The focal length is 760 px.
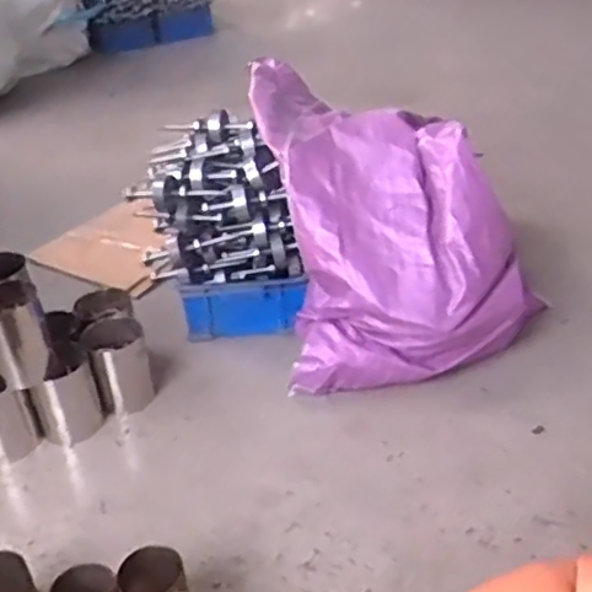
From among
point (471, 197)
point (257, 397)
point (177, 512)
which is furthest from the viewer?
point (257, 397)

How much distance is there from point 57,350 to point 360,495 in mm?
642

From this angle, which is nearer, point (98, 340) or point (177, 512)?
point (177, 512)

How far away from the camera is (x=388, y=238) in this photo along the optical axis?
147.9 centimetres

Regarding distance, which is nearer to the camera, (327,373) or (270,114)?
(327,373)

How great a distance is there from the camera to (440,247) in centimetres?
144.8

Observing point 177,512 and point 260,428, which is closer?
point 177,512

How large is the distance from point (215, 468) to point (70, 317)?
0.463 m

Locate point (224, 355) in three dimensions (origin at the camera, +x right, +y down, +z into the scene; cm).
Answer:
(-15.6, 12.9, 165.4)

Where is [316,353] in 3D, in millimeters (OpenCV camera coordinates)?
(41, 114, 1519)

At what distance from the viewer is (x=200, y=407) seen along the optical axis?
1537 millimetres

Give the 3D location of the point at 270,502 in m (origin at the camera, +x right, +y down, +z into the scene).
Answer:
(-0.043, 0.351, 1.291)

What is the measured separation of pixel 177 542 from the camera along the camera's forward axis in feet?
4.012

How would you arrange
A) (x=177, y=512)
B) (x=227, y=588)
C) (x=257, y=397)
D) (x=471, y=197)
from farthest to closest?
(x=257, y=397) → (x=471, y=197) → (x=177, y=512) → (x=227, y=588)

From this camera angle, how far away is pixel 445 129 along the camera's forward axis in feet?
4.875

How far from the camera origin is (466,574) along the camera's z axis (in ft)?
3.846

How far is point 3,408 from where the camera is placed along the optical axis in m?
1.411

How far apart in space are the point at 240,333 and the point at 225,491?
504mm

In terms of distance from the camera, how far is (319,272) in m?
1.470

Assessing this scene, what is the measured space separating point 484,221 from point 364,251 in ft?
0.773

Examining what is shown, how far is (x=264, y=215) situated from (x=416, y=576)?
0.792m

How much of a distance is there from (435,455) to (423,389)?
0.533 ft

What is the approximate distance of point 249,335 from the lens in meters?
1.742
